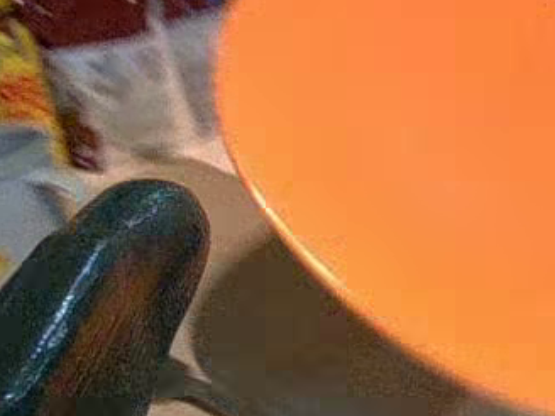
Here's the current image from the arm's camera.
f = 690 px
(1) whether pixel (540, 29) is farther from the viewer than pixel (19, 295)
True or false?
Solution: true
(2) how far away is pixel (98, 386) from the camera in this shot
Solution: 7.4cm
(3) Is it the case that pixel (525, 21) is closer to the camera than pixel (122, 394)? True or false?
Solution: false
(4) Which is at a greater distance from the camera, pixel (43, 310) or pixel (195, 53)?
Solution: pixel (195, 53)
(5) How distant is pixel (525, 21) from pixel (19, 295)?
Solution: 21.0cm
